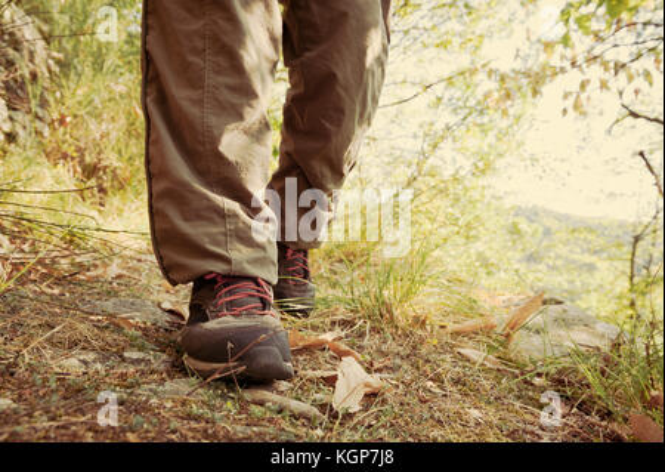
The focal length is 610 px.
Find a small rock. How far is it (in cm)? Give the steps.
Position in the image: (562, 333)
Edges: (513, 341), (618, 327)
Apparent size = √((618 − 513)² + (341 − 327)²) = 106 px
True size ≈ 17.7 cm
Depth = focal length × true size ÷ apparent size = 610 × 17.7 ÷ 106 = 101.9 cm
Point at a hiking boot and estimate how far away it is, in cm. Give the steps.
Position in the image: (235, 330)
Edges: (194, 283), (282, 379)
Apparent size = √((282 − 194)² + (379 − 283)²) = 130 px
True size ≈ 14.6 cm
Depth = focal length × true size ÷ apparent size = 610 × 14.6 ÷ 130 = 68.5 cm
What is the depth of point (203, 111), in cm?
70.1
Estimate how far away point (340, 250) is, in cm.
144.2
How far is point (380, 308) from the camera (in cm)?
95.5
